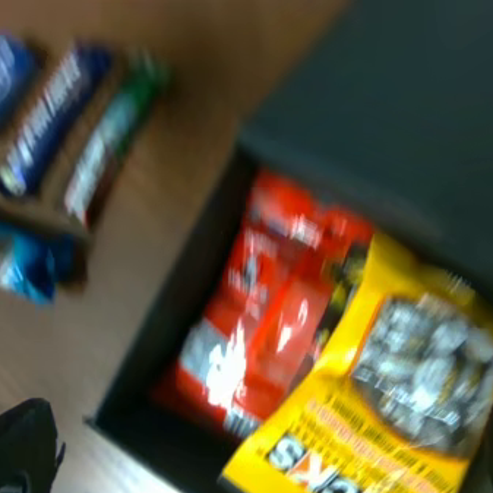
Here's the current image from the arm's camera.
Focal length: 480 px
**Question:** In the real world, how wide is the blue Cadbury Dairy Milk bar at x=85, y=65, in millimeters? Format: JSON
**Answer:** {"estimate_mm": 29}

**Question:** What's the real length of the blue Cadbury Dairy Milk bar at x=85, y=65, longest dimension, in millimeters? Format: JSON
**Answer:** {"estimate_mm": 132}

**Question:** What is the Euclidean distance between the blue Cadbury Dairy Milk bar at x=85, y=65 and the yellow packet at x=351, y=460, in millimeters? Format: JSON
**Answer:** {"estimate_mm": 331}

